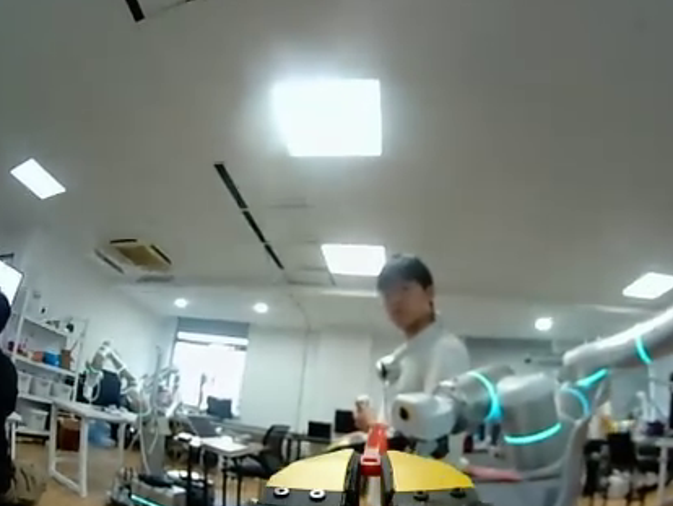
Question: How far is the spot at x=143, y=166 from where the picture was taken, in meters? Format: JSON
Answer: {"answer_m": 2.365}

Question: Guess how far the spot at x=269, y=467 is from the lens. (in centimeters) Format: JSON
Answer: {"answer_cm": 262.4}

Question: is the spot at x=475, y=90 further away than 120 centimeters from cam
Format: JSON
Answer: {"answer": true}

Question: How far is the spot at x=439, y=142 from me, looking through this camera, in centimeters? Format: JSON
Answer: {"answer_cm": 199.6}

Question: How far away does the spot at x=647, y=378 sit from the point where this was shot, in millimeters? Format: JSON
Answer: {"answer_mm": 3656}

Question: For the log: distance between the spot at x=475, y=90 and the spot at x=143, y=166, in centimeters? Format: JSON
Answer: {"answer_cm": 236.0}

